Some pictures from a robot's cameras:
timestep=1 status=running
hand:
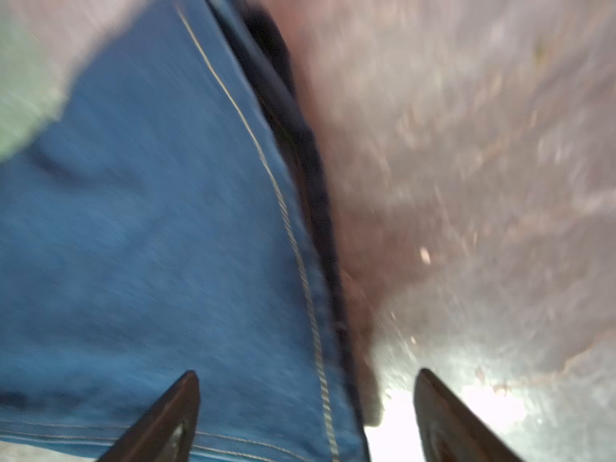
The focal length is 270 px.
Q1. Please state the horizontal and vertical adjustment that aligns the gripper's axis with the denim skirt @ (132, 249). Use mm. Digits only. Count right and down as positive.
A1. -97, -9

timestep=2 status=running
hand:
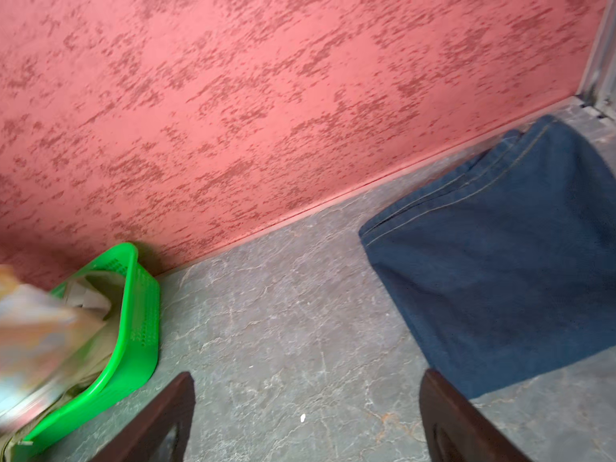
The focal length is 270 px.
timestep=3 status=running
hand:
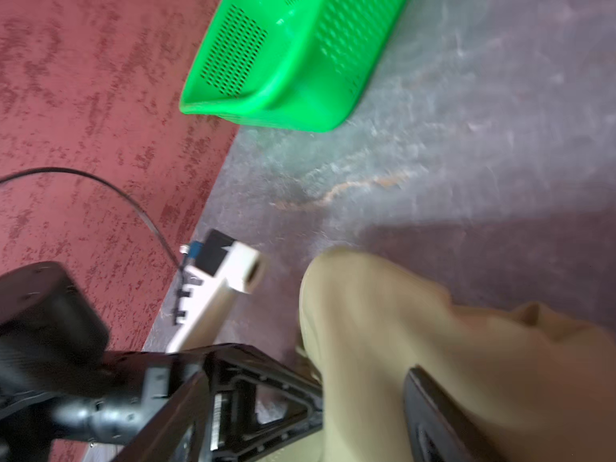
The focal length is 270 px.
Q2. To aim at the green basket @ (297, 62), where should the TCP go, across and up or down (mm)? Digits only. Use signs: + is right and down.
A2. -1, -103

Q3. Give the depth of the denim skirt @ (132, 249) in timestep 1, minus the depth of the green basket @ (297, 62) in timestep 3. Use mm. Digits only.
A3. -39

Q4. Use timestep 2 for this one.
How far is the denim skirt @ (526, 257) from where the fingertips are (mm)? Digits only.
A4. 295

